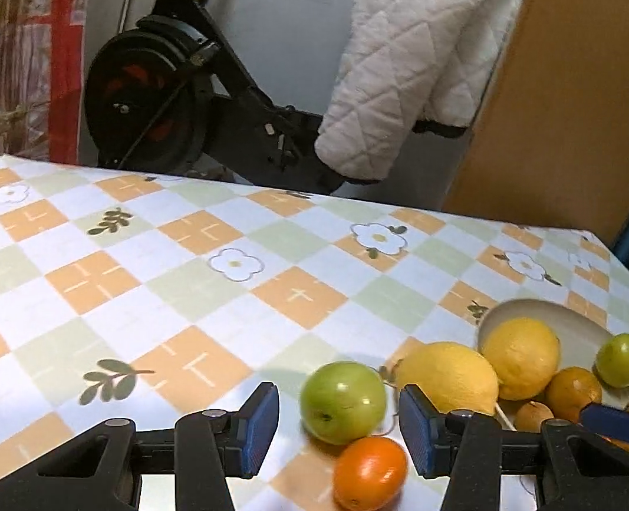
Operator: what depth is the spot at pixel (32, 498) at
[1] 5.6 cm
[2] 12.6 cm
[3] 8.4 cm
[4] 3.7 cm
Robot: [1]
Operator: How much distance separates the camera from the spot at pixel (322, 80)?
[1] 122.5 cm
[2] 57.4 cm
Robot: [1]
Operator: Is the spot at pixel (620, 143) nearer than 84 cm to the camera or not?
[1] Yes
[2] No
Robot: [1]
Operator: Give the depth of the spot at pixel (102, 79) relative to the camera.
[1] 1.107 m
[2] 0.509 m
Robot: [1]
